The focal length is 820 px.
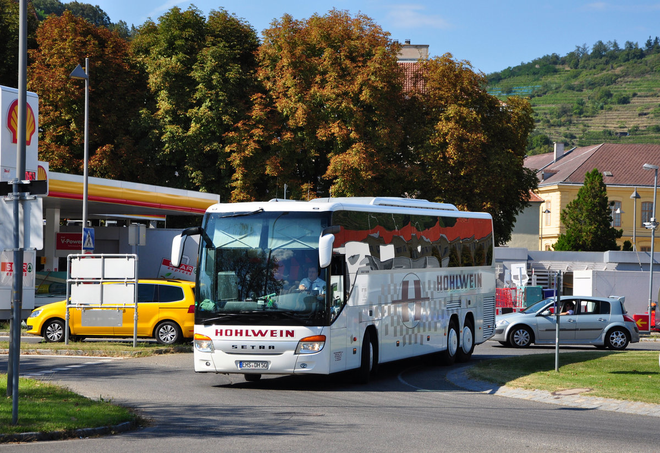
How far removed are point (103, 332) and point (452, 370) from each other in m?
9.07

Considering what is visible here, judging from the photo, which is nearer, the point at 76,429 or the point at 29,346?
the point at 76,429

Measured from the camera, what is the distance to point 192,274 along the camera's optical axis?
3859cm

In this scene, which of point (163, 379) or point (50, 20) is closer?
point (163, 379)

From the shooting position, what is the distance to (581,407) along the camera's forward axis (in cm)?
1266

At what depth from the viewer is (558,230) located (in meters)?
79.6

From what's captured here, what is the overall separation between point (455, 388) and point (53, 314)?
11612 millimetres

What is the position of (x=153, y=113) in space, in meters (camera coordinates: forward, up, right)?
(40.16, 5.54, -8.66)

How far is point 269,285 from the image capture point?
44.5 feet

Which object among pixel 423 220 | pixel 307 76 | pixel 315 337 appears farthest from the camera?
pixel 307 76

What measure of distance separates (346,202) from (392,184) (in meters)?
23.4

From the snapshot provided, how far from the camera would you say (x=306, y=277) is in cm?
1362

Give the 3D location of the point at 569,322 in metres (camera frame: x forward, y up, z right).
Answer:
(24.19, -2.85, 7.07)

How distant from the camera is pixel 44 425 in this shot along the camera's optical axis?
927 centimetres

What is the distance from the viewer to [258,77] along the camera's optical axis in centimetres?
3956

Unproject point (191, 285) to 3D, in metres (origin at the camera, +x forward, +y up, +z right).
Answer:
(21.27, -1.53, -3.59)

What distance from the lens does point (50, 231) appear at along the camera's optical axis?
112ft

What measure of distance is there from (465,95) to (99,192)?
18.8m

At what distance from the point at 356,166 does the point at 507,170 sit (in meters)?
8.19

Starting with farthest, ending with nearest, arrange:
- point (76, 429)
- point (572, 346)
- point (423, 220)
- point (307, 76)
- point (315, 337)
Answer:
point (307, 76) → point (572, 346) → point (423, 220) → point (315, 337) → point (76, 429)

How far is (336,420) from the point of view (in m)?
10.8

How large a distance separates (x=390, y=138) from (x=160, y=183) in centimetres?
1188

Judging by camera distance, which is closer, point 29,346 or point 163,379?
point 163,379
